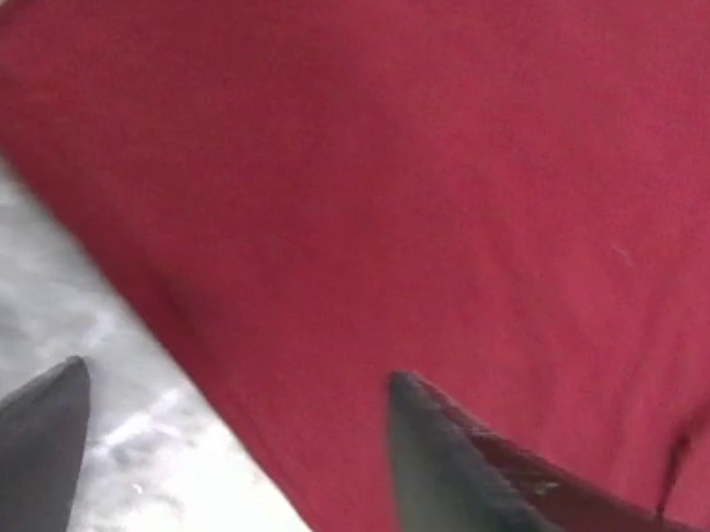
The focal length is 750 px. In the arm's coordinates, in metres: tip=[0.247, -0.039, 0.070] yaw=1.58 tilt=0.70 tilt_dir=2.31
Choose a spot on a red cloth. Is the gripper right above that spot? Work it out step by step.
Red cloth: pixel (500, 115)
Going straight down, the gripper lands at: (119, 274)
Offset right in the image ≈ 0.131 m
Offset up in the image ≈ 0.030 m
Image right, in the arm's axes = (cos(yaw), sin(yaw)) = (cos(1.58), sin(1.58)) = (-0.009, 1.000)
Image up, in the arm's axes = (-sin(yaw), cos(yaw)) = (-1.000, -0.009)
Move = offset right × image right + offset up × image up = 0.131 × (-0.009, 1.000) + 0.030 × (-1.000, -0.009) = (-0.031, 0.131) m
Goal = tip + move = (0.247, -0.039) + (-0.031, 0.131) = (0.216, 0.092) m
Length of the move = √((-0.031)² + 0.131²) = 0.135 m
Lined up (within 0.02 m)? 0.135 ≥ 0.02, so no
